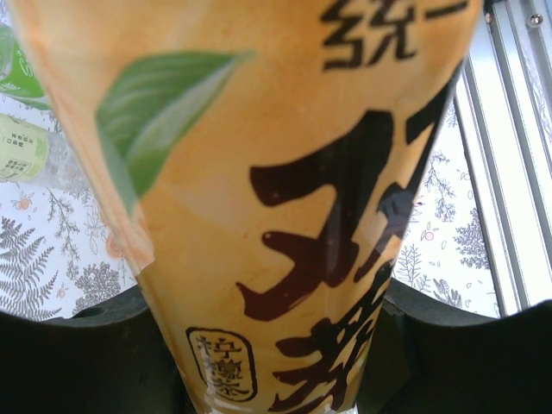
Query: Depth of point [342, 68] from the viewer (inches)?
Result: 1.7 inches.
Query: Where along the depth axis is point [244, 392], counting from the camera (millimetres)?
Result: 79 millimetres.
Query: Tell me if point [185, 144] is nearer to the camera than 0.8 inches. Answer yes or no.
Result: No.
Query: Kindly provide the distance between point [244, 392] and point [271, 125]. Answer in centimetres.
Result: 6.5 centimetres.
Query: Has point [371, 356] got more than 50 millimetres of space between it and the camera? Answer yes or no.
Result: Yes.
